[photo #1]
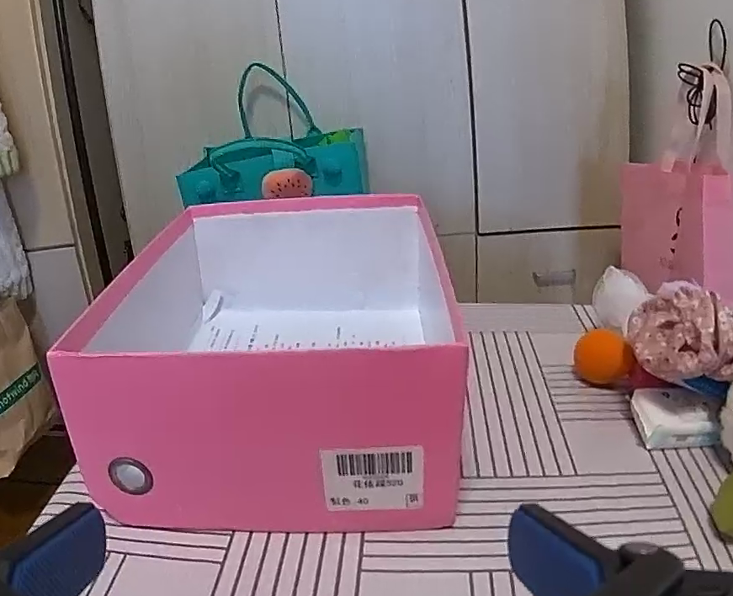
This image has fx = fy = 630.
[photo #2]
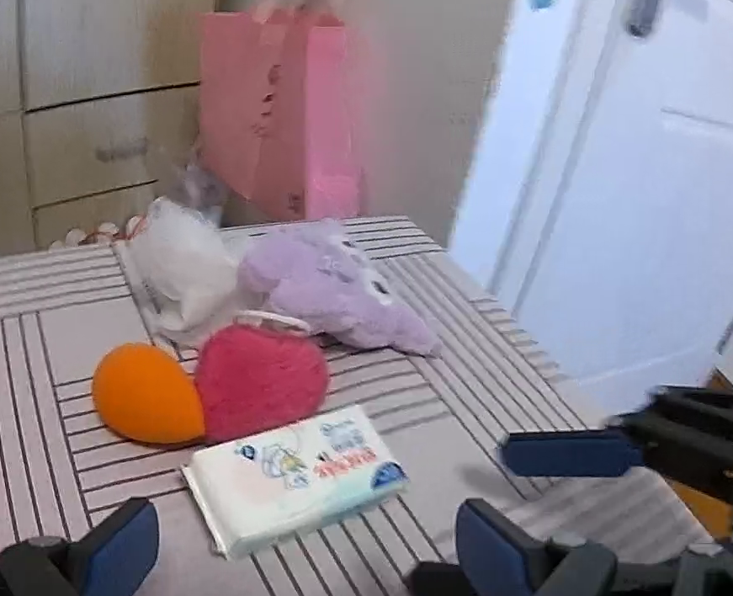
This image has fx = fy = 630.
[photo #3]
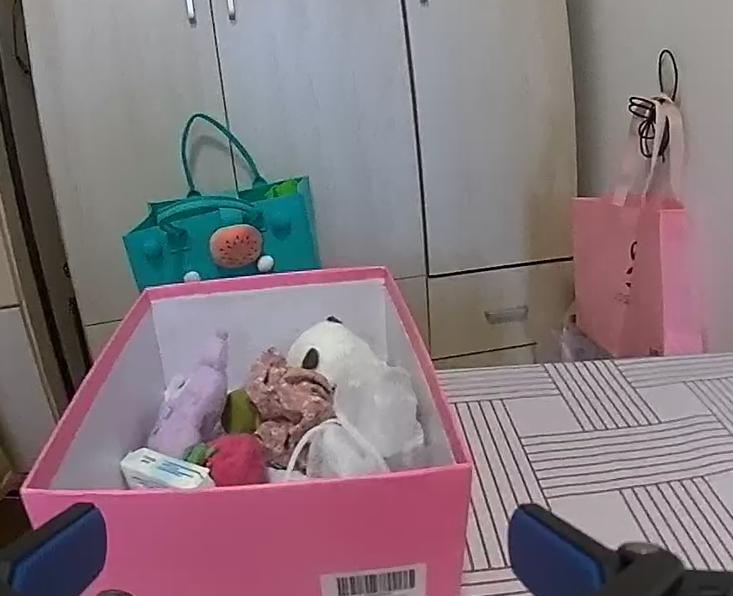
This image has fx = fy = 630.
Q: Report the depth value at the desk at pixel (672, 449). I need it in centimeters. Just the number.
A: 43.7
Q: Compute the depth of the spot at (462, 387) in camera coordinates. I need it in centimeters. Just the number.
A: 55.0
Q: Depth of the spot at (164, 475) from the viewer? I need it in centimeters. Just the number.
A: 35.6
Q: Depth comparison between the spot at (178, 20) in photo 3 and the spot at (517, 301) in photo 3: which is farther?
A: spot at (517, 301) in photo 3
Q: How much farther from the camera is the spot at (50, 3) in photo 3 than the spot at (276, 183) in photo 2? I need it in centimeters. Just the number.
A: 16.5
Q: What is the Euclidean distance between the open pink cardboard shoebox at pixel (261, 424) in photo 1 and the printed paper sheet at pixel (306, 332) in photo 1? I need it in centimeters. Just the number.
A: 25.5
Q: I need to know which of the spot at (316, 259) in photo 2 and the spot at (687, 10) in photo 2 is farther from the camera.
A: spot at (687, 10) in photo 2
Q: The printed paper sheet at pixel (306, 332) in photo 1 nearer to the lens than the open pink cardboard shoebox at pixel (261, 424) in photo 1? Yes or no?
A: no
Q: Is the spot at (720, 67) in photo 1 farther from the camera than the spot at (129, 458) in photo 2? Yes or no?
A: yes
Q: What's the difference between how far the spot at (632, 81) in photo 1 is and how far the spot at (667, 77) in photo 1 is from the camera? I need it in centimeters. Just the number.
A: 16.0
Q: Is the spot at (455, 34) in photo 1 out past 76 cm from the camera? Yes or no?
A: yes
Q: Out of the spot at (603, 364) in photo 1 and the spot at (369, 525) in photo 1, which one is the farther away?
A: spot at (603, 364) in photo 1
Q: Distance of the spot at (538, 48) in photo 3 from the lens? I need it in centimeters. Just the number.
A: 117.8
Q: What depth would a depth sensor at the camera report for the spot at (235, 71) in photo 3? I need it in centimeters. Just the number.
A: 108.9
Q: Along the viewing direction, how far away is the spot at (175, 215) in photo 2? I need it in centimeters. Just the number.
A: 30.2
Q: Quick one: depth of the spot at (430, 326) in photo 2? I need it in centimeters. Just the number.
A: 37.3
